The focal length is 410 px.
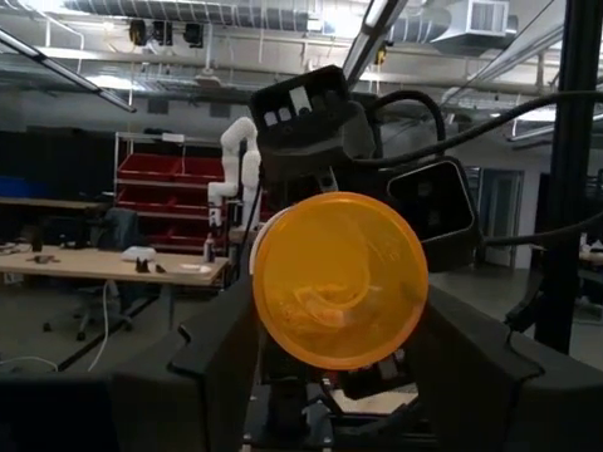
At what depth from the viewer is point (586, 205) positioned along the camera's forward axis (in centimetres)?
54.4

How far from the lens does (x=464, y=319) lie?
79mm

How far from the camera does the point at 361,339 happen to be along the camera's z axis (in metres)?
0.093

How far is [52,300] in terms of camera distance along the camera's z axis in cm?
401.7

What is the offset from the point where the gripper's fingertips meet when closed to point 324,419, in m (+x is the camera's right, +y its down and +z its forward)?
(0.024, 0.260, 0.472)

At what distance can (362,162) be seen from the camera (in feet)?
0.742

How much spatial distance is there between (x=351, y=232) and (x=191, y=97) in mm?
5408

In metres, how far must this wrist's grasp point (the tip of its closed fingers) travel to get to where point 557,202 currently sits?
0.557

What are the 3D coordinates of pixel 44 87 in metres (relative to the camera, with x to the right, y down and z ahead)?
(-3.129, -1.690, 4.911)

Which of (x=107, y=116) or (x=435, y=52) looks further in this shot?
(x=107, y=116)

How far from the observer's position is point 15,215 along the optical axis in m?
4.118

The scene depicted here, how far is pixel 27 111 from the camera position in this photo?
4.865m

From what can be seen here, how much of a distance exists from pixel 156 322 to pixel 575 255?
3.605 metres

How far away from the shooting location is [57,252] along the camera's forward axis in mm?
2434

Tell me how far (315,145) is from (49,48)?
5296mm

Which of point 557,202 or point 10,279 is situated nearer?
point 557,202

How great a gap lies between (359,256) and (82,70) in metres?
5.576

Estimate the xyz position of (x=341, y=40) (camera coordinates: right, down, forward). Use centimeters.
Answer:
(41.8, -195.7, 429.7)

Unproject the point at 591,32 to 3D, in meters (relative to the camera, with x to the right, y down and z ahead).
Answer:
(0.386, -0.258, 0.538)

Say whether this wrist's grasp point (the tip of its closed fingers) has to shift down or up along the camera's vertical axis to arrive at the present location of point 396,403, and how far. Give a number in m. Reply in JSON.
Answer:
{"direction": "down", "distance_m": 0.278}

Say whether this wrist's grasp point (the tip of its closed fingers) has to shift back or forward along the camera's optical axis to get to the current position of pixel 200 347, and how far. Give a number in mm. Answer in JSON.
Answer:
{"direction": "back", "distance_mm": 42}

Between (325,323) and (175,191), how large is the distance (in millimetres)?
4302

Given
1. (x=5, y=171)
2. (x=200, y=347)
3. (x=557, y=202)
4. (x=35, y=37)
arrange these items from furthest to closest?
(x=5, y=171) → (x=35, y=37) → (x=557, y=202) → (x=200, y=347)

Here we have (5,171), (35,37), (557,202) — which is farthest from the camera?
(5,171)

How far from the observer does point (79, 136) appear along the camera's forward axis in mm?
4703

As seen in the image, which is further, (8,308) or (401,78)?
(401,78)

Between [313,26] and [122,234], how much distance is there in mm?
2512
